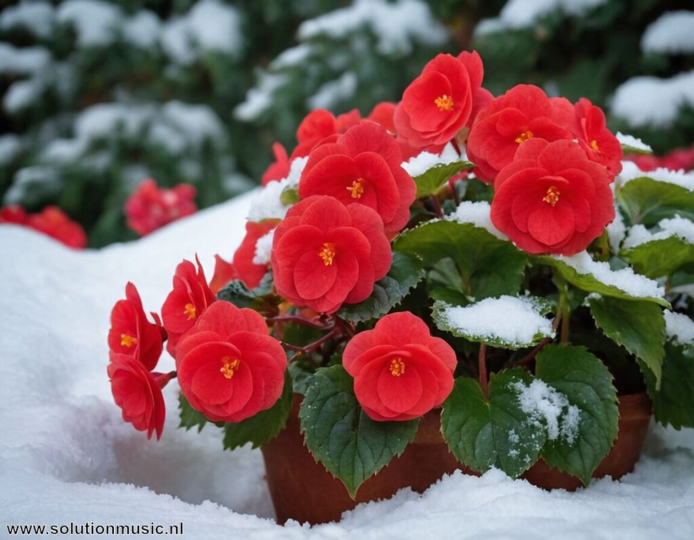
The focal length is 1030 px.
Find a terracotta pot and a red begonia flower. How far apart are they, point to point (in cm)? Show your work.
Terracotta pot: at (417, 465), depth ≈ 59.8 cm
Red begonia flower: at (552, 199), depth ≈ 56.0 cm
Offset in the image plane ≈ 16.7 cm
Depth offset = 59.8 - 56.0 = 3.8 cm
Total distance = √(offset in the image plane² + depth offset²) = √(16.7² + 3.8²) = 17.1 cm
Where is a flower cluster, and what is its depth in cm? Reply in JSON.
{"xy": [358, 247], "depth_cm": 55.7}
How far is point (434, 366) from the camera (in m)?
0.542
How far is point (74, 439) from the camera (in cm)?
63.6
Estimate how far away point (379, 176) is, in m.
0.581
